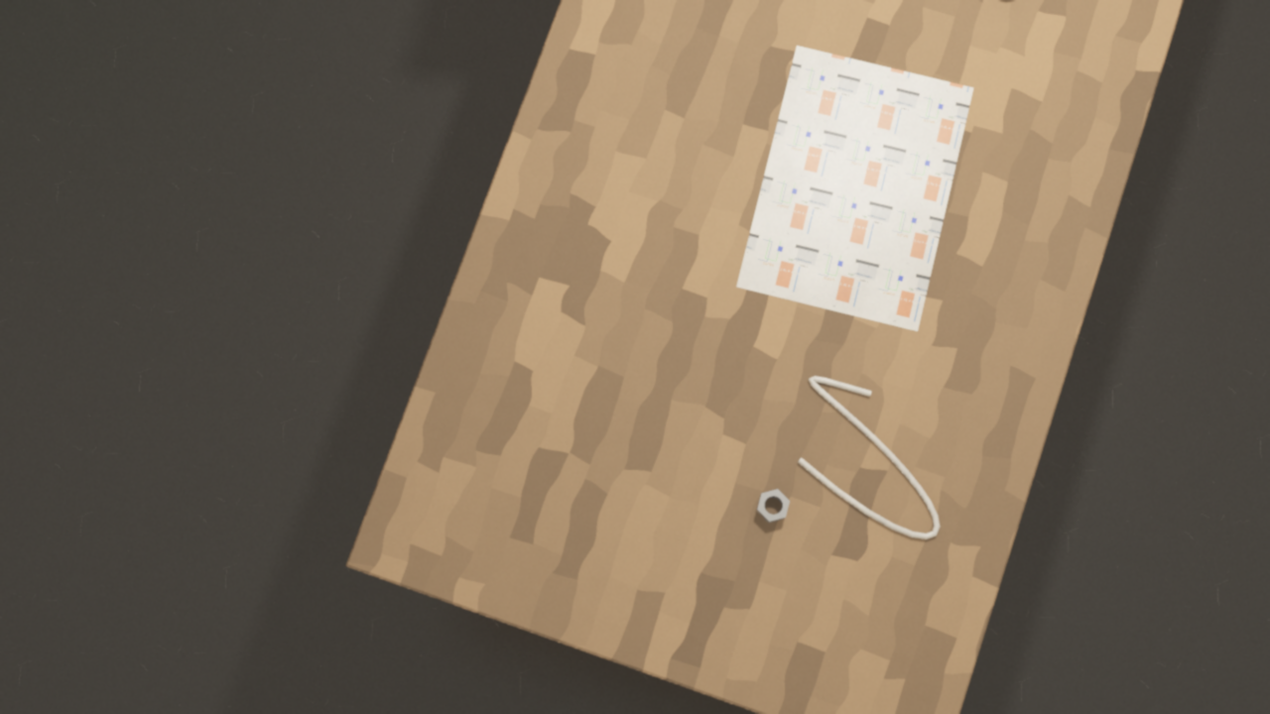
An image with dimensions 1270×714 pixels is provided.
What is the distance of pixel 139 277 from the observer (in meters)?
2.861

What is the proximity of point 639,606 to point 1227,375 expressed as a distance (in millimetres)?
1144

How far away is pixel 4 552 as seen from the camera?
2781 millimetres

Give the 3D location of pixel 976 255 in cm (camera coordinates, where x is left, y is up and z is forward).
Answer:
(-38.8, 11.6, 219.9)

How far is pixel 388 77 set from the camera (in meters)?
2.921

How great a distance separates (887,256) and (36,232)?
1.358m

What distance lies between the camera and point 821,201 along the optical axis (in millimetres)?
2211

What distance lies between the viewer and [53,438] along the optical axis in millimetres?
2814

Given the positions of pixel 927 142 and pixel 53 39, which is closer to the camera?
pixel 927 142

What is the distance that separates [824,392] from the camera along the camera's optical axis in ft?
7.092

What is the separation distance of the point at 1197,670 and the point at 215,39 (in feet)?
5.636

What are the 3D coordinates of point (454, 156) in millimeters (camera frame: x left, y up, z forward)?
(270, 301, 2897)

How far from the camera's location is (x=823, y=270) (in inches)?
86.43

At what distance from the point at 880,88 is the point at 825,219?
0.558 ft

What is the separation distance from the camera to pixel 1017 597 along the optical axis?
2.768 meters

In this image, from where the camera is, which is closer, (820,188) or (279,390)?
(820,188)

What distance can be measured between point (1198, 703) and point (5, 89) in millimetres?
1970

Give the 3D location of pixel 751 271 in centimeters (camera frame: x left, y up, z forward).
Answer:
(-13.2, 9.7, 219.5)

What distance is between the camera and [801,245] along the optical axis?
2.201 metres

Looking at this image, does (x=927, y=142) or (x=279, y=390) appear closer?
(x=927, y=142)

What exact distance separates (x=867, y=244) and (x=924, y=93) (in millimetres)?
193
